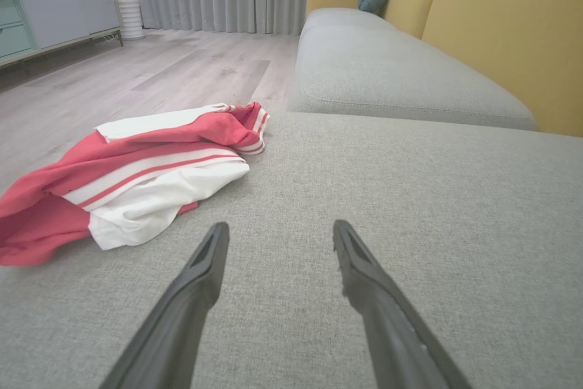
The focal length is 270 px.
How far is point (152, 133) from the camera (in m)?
0.21
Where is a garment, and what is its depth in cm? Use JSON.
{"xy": [140, 173], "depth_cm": 20.3}
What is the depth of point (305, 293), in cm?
17.3
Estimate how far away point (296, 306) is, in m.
0.17
